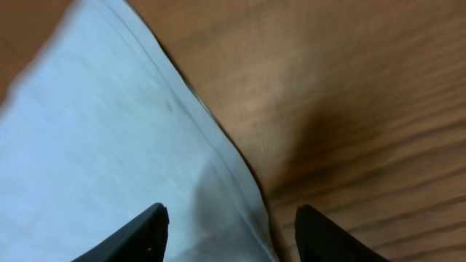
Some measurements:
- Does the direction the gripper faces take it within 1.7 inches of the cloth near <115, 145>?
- No.
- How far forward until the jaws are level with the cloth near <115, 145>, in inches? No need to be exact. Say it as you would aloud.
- Two inches.
